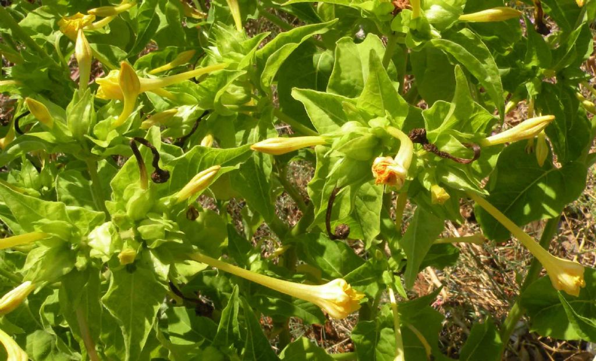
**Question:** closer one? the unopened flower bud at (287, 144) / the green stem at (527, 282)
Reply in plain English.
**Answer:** Comparing the unopened flower bud at (287, 144) and the green stem at (527, 282), the smaller distance from the camera belongs to the unopened flower bud.

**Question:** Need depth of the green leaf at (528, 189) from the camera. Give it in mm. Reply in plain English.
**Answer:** The green leaf at (528, 189) has a depth from the camera of 333 millimeters.

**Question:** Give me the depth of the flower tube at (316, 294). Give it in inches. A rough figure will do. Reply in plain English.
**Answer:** The flower tube at (316, 294) is at a depth of 10 inches.

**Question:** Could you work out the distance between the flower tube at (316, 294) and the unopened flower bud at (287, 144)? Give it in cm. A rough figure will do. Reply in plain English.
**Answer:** The unopened flower bud at (287, 144) lies at a distance from the flower tube at (316, 294) of about 4 centimeters.

